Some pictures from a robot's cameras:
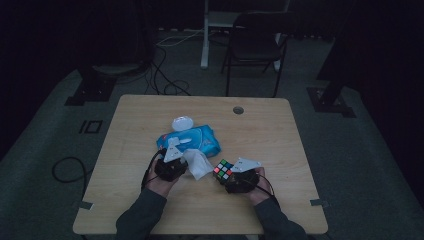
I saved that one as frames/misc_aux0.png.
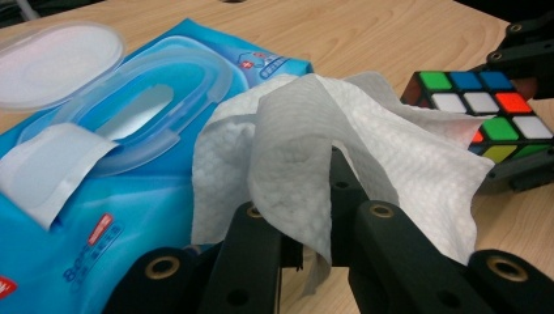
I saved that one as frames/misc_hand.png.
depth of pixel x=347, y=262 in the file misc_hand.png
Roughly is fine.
Roughly 0.08 m.
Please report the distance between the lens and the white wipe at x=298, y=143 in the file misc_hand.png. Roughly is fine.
Roughly 0.08 m.
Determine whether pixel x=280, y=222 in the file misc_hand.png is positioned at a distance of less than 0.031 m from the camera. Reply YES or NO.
NO.
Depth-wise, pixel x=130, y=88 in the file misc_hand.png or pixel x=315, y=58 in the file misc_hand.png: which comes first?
Pixel x=130, y=88 in the file misc_hand.png.
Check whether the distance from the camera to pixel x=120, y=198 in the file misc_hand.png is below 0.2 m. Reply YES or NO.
YES.
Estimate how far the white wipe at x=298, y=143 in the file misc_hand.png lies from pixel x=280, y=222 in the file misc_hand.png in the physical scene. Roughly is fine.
Roughly 0.02 m.
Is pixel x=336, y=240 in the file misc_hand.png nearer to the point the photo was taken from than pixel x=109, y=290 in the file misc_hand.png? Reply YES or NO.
YES.
